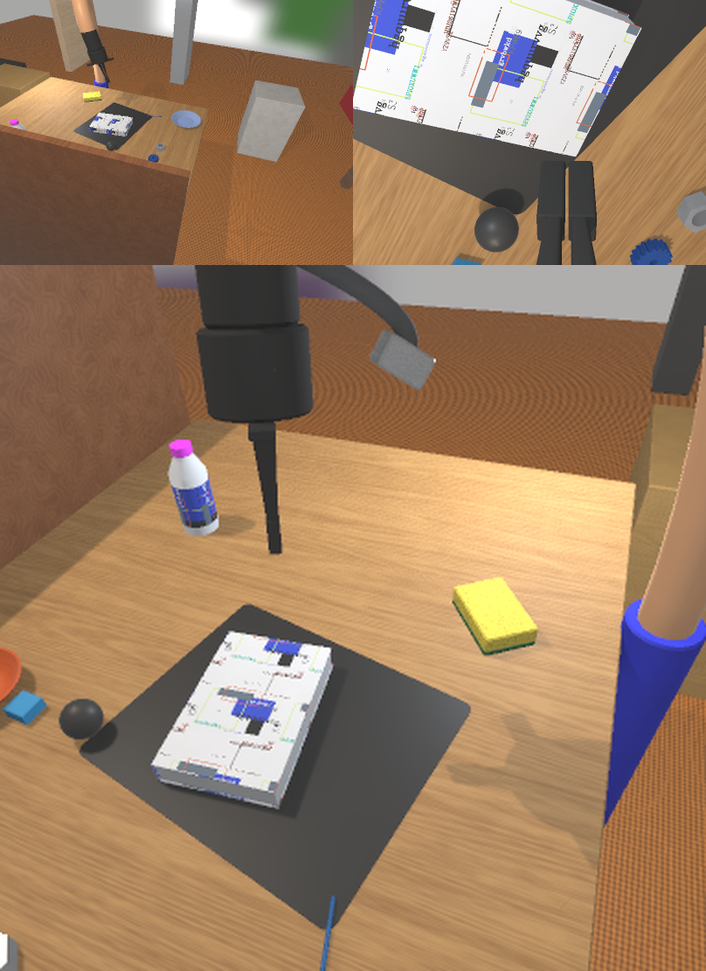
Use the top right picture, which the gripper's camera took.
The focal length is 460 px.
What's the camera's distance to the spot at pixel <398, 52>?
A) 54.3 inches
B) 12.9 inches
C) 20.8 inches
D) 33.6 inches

B)

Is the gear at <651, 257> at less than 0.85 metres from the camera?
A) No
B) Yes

B)

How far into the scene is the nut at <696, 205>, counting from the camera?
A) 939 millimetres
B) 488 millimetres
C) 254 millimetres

B)

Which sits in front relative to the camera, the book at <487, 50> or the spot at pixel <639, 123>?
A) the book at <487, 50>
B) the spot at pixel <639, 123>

A)

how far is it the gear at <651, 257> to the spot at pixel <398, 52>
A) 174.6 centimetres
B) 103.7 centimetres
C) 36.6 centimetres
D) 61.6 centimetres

C)

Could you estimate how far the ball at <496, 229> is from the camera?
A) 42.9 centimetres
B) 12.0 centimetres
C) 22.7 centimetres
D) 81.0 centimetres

A)

